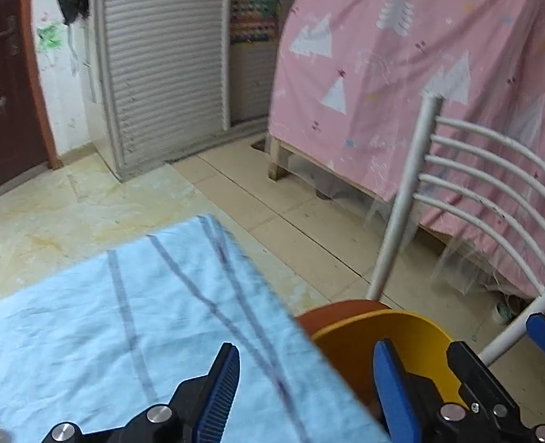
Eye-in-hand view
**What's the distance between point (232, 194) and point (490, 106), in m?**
1.253 m.

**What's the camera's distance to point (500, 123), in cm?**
92.3 cm.

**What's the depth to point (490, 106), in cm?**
91.0 cm.

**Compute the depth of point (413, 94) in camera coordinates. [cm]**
110.4 cm.

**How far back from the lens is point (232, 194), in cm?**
171.2 cm.

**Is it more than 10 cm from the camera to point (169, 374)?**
Yep.

